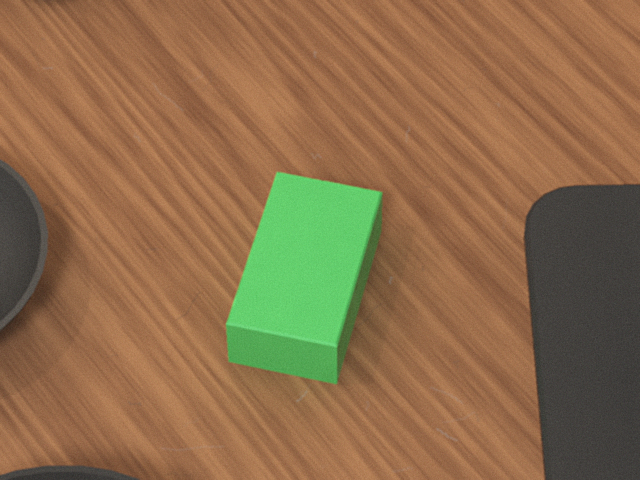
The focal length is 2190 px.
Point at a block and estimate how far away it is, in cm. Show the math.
Position in the image: (305, 278)
Edge pixels: (276, 371), (331, 182)
Span in pixels = sqrt((331 - 276)^2 + (371 - 182)^2) = 197 px
True span: about 9.0 cm
Depth = focal length * true span / span in pixels = 2190 * 9.0 / 197 = 100.1 cm
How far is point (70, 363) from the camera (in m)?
0.954
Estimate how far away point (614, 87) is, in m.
1.047
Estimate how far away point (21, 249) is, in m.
0.968
